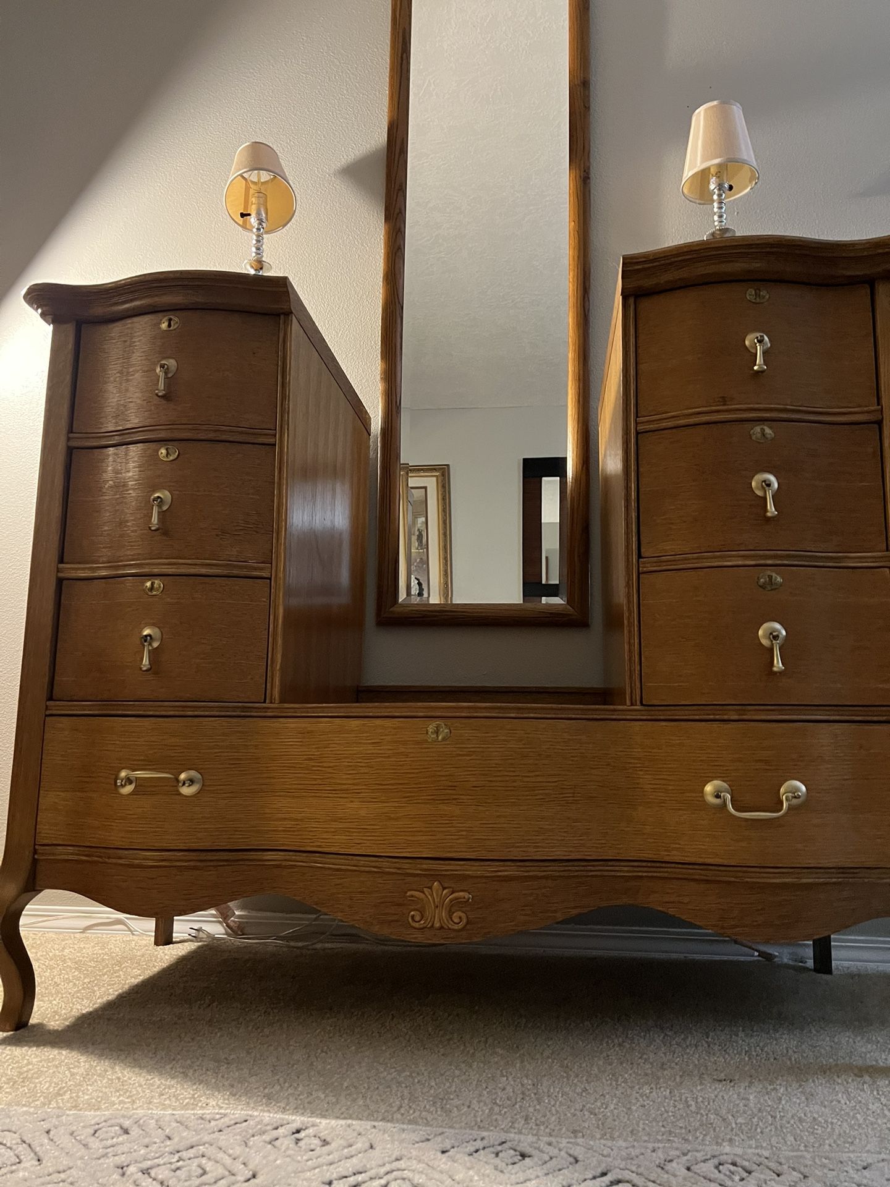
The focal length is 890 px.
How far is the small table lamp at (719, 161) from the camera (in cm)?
156.2
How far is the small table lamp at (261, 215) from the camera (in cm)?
173.6
